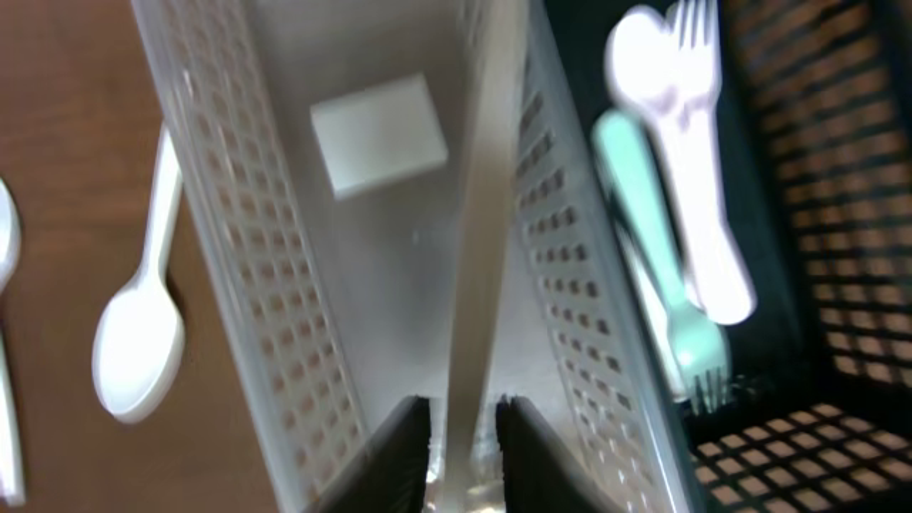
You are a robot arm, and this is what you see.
Prompt: Measure the gap from the fingertips to the white utensil @ (137, 351).
Response: 21.2 cm

